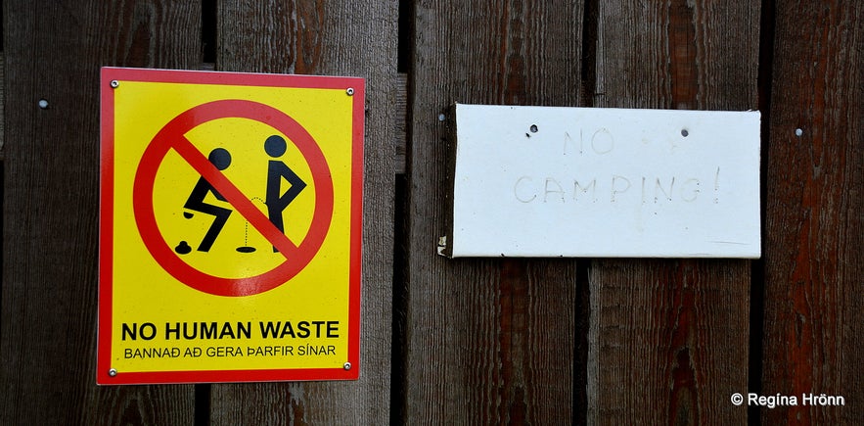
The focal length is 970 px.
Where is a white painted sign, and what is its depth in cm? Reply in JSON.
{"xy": [606, 183], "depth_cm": 82.8}
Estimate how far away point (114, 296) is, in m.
0.79
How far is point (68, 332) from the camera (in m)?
0.79
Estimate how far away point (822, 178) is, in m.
0.87
